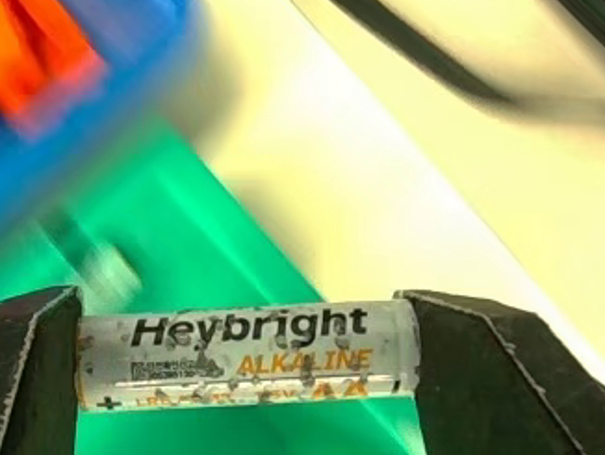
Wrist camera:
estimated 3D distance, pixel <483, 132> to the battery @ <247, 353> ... 19.0 centimeters.
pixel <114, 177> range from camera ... 15.9 centimeters.
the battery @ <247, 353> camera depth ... 10.2 centimeters.
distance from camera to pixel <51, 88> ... 18.4 centimeters.
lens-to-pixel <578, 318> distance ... 27.5 centimeters.
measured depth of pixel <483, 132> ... 27.1 centimeters.
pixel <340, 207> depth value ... 24.0 centimeters.
